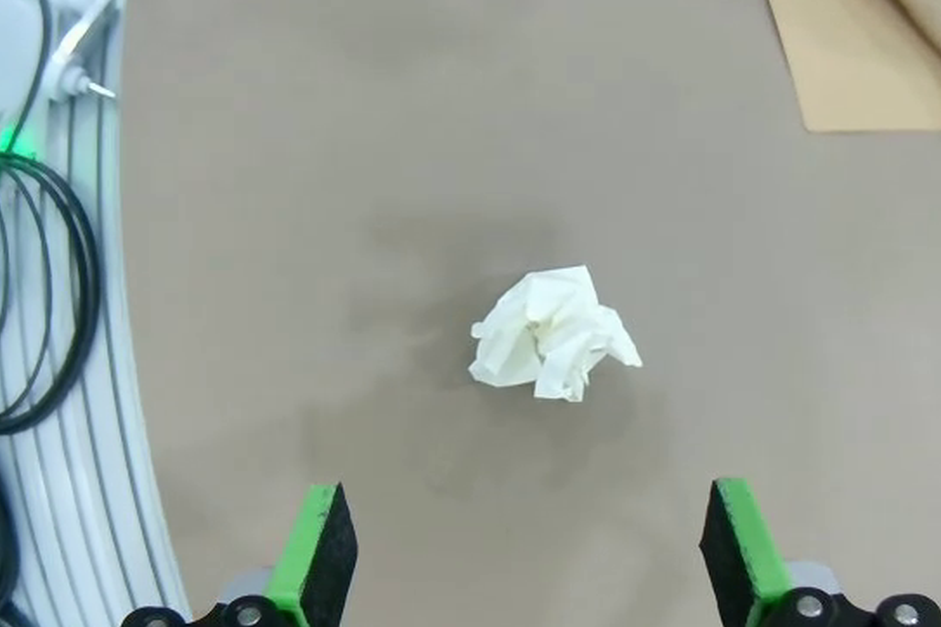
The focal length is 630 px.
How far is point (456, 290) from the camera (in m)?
0.27
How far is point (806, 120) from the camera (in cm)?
28.6
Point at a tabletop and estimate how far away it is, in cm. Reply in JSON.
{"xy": [331, 149], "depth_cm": 26.0}
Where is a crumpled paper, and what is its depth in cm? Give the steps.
Position in the image: (555, 335)
Edges: (479, 381), (606, 307)
Span in pixels = sqrt((606 - 479)^2 + (381 - 307)^2) = 147 px
Actual span ≈ 6.1 cm
Distance = focal length * actual span / span in pixels = 630 * 6.1 / 147 = 26.1 cm
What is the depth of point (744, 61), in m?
0.28
